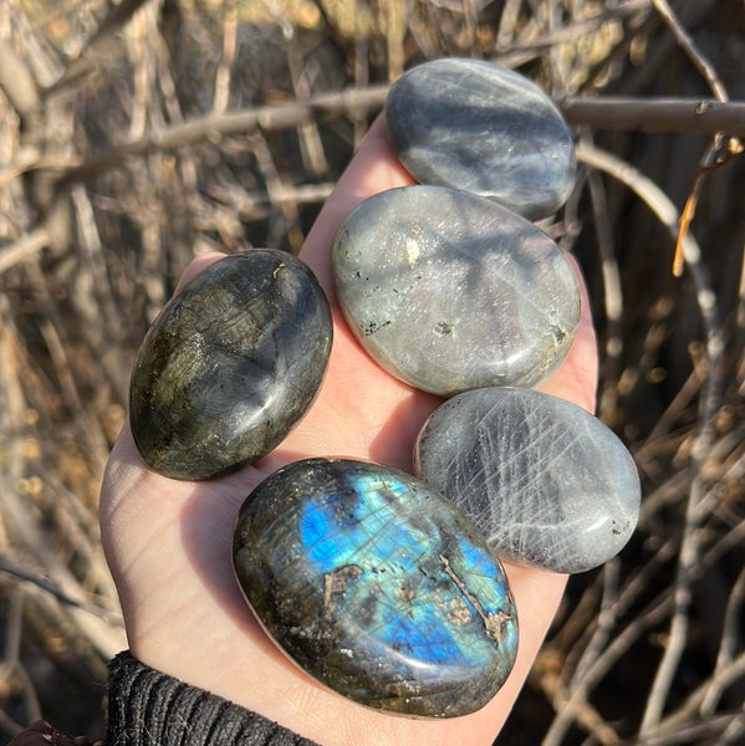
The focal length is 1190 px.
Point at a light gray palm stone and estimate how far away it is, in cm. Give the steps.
Pixel: (454, 290)
Edge pixels: (337, 240), (571, 340)
Size in pixels = sqrt((571 - 337)**2 + (340 - 240)**2) = 254 px
True size ~ 6.3 cm
Distance from the camera = focal length * true size / size in pixels = 1190 * 6.3 / 254 = 29.5 cm
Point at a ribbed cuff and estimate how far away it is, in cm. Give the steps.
Pixel: (178, 714)
Edge pixels: (108, 694), (315, 744)
Size in pixels = sqrt((315 - 108)**2 + (744 - 694)**2) = 213 px
True size ~ 4.4 cm
Distance from the camera = focal length * true size / size in pixels = 1190 * 4.4 / 213 = 24.6 cm
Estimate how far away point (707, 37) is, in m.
0.375
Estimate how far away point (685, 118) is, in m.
0.261
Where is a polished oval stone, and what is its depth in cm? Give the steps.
Pixel: (377, 588)
Edge pixels: (253, 494), (501, 683)
Size in pixels = sqrt((501 - 253)**2 + (683 - 494)**2) = 312 px
True size ~ 6.4 cm
Distance from the camera = focal length * true size / size in pixels = 1190 * 6.4 / 312 = 24.4 cm
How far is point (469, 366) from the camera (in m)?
0.291
